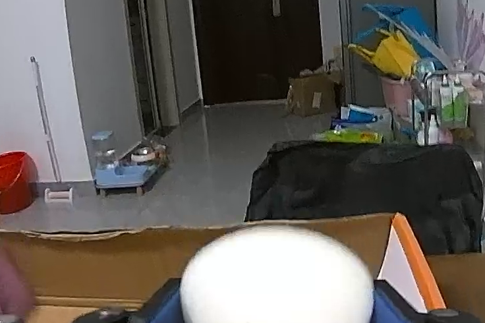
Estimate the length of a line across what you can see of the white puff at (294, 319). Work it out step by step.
Real span: about 4.5 cm
Edge pixels: (184, 319), (369, 319)
Apparent span = 369 - 184 = 185 px
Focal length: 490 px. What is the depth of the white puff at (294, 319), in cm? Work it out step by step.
Distance from the camera = focal length * real span / apparent span = 490 * 4.5 / 185 = 11.9 cm
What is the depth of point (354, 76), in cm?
274.4
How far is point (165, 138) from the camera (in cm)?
367.5
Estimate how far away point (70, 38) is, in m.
2.38
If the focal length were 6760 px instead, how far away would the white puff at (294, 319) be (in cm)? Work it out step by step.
Distance from the camera = focal length * real span / apparent span = 6760 * 4.5 / 185 = 164.4 cm
